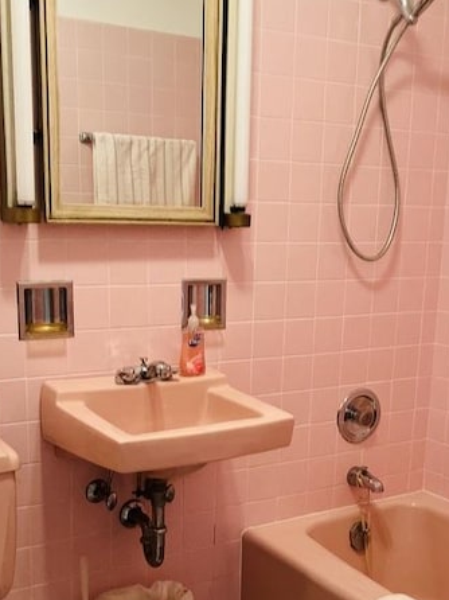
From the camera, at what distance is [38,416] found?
213cm

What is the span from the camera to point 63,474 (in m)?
2.19

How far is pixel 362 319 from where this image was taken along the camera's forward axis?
8.66 feet

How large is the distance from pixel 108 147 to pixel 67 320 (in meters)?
0.45

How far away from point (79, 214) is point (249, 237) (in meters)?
0.52

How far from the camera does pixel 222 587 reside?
8.21 ft

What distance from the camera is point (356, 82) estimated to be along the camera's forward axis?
2516 millimetres

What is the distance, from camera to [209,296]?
7.73 ft

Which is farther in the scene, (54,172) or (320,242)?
(320,242)

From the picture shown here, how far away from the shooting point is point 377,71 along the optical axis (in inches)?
99.9

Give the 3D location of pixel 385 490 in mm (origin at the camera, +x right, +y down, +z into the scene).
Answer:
(545, 644, 2730)

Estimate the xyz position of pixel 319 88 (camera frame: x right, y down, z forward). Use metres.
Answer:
(0.28, -0.60, 2.45)

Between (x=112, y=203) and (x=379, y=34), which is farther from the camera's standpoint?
(x=379, y=34)

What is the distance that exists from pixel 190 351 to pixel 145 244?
0.31m

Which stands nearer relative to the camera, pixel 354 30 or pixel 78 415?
pixel 78 415

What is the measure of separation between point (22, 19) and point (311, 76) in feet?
2.78

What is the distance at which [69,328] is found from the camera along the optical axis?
2.15 metres

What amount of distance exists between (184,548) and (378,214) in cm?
119

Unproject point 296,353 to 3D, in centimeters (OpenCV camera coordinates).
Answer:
(22, 16, 252)

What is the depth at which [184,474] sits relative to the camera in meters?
2.18

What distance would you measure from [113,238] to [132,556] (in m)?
0.90
